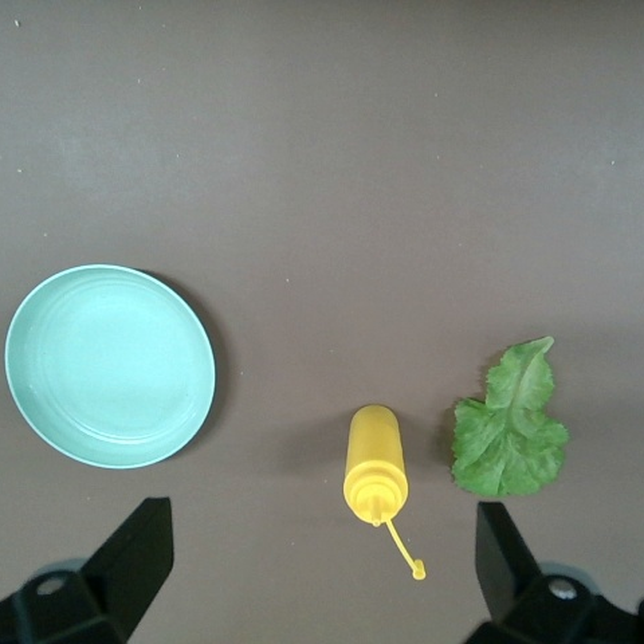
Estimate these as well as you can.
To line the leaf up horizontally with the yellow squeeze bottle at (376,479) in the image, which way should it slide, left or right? left
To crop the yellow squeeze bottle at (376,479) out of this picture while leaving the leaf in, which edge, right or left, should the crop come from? left
